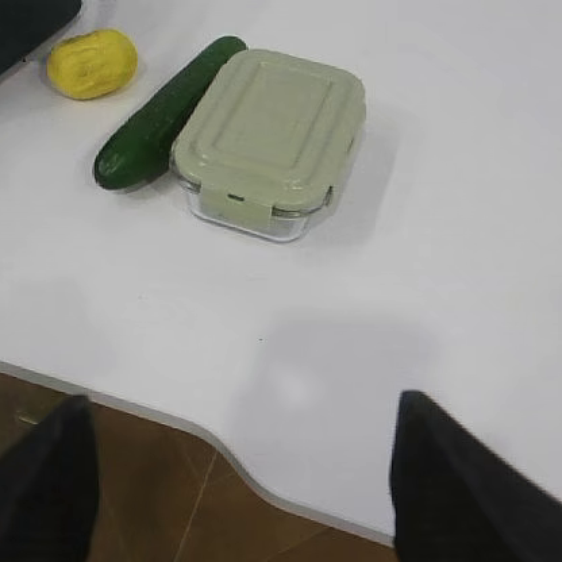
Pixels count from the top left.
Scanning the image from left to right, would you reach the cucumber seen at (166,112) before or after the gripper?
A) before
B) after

A

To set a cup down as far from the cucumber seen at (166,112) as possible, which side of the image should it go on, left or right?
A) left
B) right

B

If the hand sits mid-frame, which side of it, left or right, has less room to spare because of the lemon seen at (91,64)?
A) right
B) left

B

